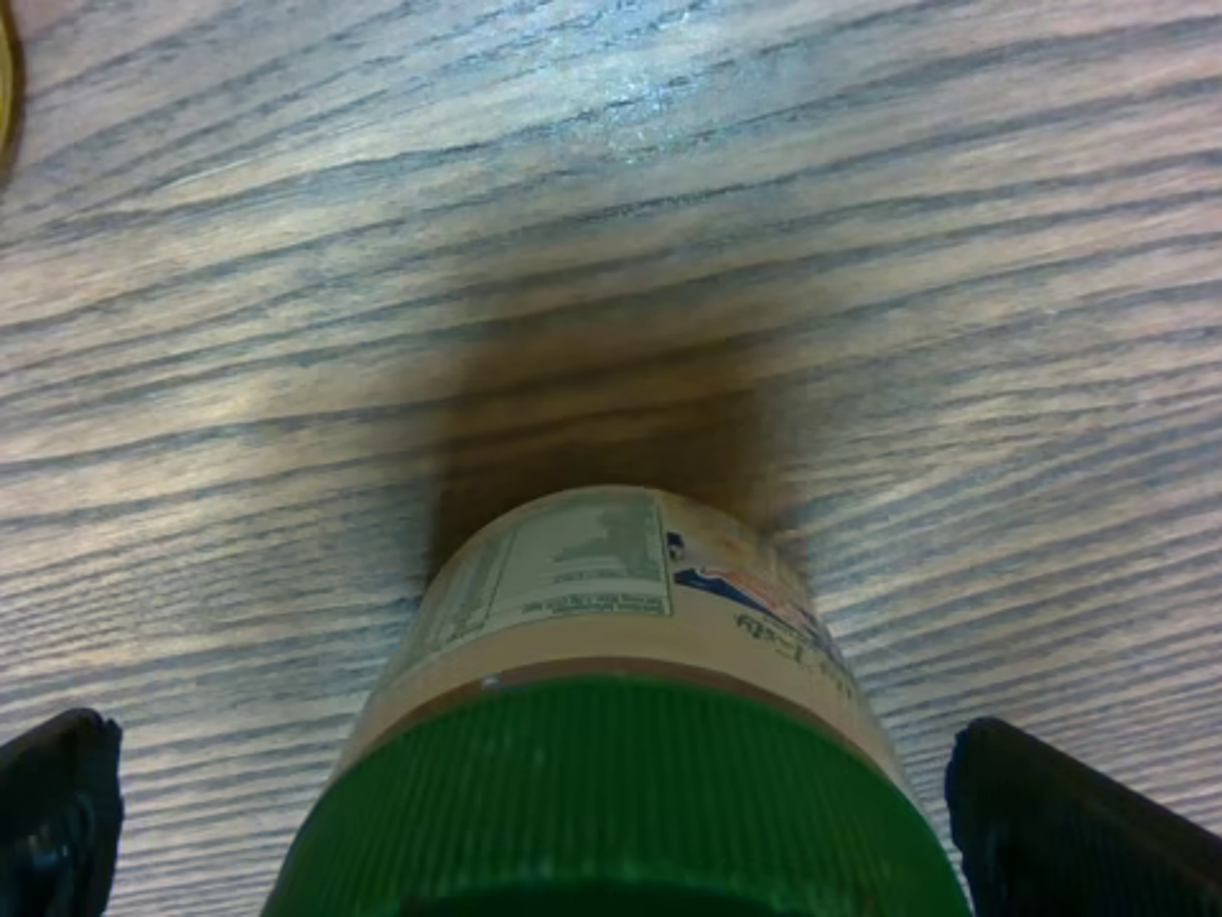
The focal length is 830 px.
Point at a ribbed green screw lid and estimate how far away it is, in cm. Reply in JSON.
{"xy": [604, 793], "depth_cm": 6.2}
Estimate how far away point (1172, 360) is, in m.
0.121
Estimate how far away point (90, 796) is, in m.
0.088
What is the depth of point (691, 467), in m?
0.130
